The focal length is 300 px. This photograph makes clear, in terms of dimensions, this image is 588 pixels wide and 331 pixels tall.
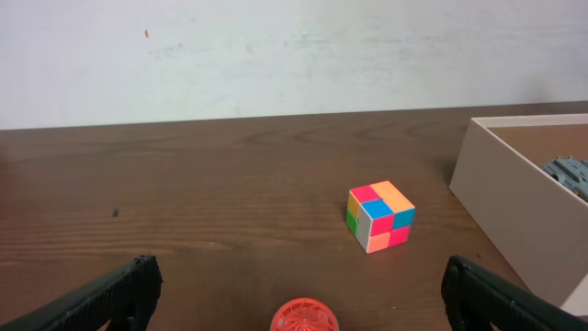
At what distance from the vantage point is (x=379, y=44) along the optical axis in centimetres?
55.2

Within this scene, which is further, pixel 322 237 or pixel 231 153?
pixel 231 153

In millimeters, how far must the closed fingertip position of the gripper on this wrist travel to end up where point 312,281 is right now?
204

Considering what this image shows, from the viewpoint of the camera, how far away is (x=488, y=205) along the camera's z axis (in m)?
0.322

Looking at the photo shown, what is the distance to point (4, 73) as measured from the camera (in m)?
0.530

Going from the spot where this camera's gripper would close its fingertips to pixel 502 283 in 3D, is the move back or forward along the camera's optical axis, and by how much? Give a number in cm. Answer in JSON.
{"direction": "back", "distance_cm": 2.1}

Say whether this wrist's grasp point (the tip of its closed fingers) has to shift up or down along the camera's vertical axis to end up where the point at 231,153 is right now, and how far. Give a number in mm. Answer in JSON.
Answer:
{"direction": "up", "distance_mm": 55}

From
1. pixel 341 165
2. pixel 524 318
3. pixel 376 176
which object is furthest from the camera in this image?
pixel 341 165

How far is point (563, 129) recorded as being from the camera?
355 millimetres

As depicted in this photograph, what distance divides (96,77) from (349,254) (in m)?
0.548

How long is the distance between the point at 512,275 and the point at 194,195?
370mm

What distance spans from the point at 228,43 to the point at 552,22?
60.6 cm

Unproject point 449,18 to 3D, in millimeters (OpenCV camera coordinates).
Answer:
(279, -268, 538)

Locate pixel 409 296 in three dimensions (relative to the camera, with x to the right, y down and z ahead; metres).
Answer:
(0.102, 0.118, 0.268)

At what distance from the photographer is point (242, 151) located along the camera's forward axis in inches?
19.49

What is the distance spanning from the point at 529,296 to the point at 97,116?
0.695 m

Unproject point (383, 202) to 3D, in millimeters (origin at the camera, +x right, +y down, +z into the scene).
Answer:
(88, 37, 302)

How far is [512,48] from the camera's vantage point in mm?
577

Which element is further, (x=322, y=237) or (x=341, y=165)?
(x=341, y=165)

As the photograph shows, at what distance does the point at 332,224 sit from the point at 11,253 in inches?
13.86

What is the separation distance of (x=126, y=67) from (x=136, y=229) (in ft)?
1.120

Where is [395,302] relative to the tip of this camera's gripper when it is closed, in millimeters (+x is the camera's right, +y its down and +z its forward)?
(89, 87, 169)

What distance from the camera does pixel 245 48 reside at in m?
0.538

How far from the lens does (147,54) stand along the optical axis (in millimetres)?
531

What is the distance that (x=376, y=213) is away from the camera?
0.948 feet

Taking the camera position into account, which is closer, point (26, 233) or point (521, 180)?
point (521, 180)

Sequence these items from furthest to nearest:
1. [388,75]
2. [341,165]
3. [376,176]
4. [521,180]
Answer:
[388,75]
[341,165]
[376,176]
[521,180]
